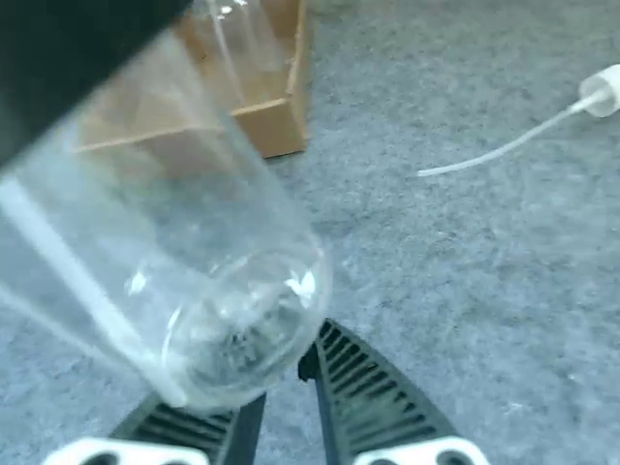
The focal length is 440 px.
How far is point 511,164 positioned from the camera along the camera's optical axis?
234mm

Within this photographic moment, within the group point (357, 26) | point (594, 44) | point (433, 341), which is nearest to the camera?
point (433, 341)

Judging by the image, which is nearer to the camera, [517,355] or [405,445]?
[405,445]

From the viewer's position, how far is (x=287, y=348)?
0.364 ft

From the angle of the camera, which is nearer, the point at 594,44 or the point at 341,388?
the point at 341,388

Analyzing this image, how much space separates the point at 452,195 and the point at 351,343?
0.147 meters

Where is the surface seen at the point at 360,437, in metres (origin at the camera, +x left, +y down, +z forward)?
(-0.007, 0.038, 0.082)

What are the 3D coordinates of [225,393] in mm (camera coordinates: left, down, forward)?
(20, 34, 93)

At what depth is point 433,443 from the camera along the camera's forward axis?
7.6cm

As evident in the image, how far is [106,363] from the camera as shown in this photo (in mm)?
236

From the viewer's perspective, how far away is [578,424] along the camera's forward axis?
0.520 feet

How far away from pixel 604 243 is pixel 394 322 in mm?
99

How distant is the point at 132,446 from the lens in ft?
0.240

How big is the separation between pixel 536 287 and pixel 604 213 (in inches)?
1.98

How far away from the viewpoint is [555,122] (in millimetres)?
242

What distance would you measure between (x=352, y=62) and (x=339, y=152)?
0.095 metres

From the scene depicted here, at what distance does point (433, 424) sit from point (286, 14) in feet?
1.111

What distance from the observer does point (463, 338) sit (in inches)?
7.42

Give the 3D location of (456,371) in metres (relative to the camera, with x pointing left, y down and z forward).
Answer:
(-0.056, 0.057, 0.182)

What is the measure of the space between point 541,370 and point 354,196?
129 millimetres

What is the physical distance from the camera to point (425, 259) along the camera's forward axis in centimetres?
21.6

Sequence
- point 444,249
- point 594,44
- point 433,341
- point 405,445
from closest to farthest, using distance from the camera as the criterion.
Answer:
1. point 405,445
2. point 433,341
3. point 444,249
4. point 594,44

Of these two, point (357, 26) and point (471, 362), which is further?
point (357, 26)
